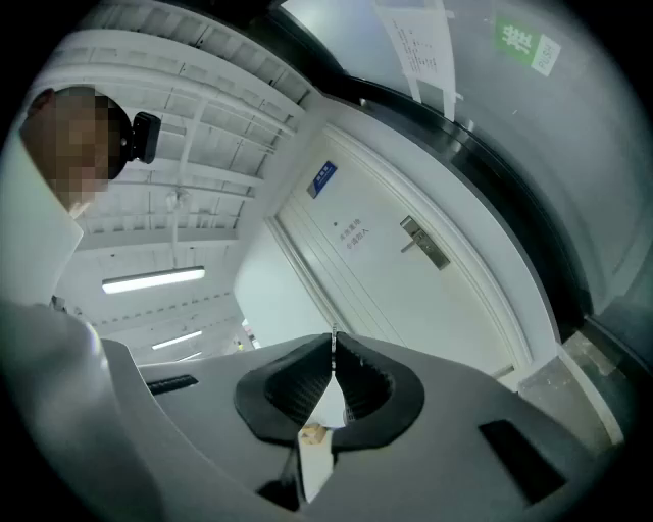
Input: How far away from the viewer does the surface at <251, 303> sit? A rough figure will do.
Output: about 67 in
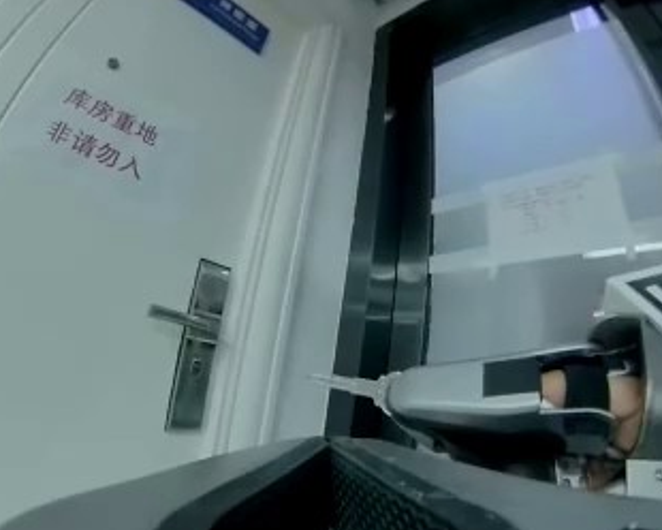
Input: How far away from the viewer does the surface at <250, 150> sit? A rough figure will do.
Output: about 29 in
